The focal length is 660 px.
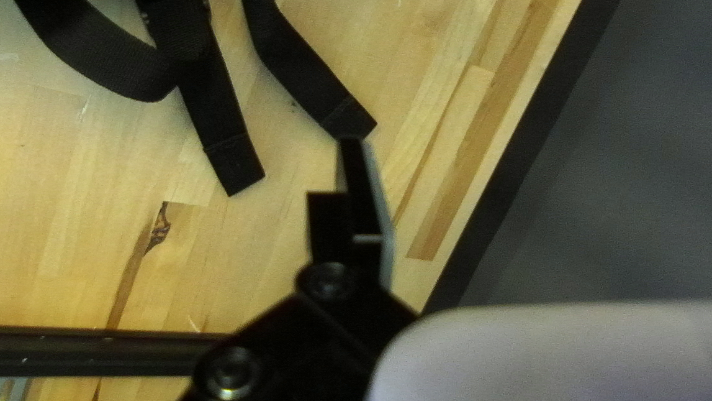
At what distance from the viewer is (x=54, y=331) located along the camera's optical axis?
14.66 inches

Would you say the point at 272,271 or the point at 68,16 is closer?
the point at 68,16

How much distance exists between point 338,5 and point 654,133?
1.113 ft

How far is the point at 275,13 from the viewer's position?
13.05 inches

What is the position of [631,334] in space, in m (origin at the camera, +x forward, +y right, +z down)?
(0.081, 0.032, 0.015)

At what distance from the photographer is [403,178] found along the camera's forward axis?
454mm

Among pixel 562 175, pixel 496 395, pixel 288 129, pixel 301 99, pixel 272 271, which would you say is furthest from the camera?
pixel 562 175

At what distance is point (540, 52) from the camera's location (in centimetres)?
46.1

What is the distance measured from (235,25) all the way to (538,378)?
29.9cm

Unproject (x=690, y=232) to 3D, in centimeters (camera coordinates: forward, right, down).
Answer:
(54.8, 26.2, 2.4)

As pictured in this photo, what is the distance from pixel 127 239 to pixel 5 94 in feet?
0.35

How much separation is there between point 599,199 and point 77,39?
19.09 inches

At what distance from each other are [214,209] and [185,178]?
1.18 inches

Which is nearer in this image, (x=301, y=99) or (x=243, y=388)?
(x=243, y=388)

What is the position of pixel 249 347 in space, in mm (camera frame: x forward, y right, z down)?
(100, -16, 22)

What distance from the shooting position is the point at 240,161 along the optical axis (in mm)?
370

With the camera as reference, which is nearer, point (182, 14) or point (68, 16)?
point (68, 16)

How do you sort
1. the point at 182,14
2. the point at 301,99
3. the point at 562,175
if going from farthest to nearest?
the point at 562,175
the point at 301,99
the point at 182,14

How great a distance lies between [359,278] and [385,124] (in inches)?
12.69

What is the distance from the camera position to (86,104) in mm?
320

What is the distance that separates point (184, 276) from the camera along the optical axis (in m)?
0.40

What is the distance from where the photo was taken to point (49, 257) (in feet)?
1.15

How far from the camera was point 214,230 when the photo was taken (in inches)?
15.61
